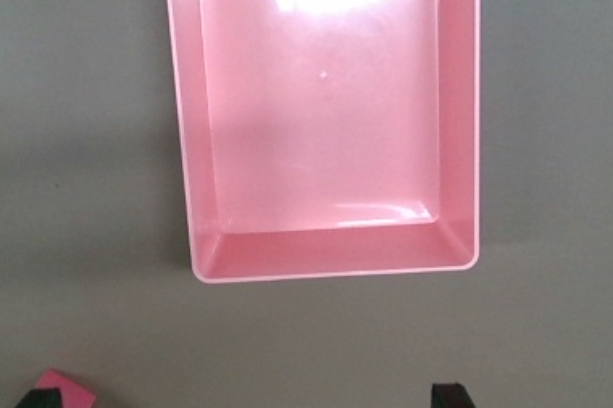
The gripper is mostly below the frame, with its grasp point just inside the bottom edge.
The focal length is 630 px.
left or right of the jaws: the tray @ (181, 100)
Use a full sentence.
To reach the tray @ (181, 100), the hand has to go left.
What forward advance puts the fingertips level with the tray @ (181, 100), in cm? Round it. Use a full sentence.
The forward offset of the tray @ (181, 100) from the gripper's fingertips along the gripper's pointing direction is 36 centimetres.
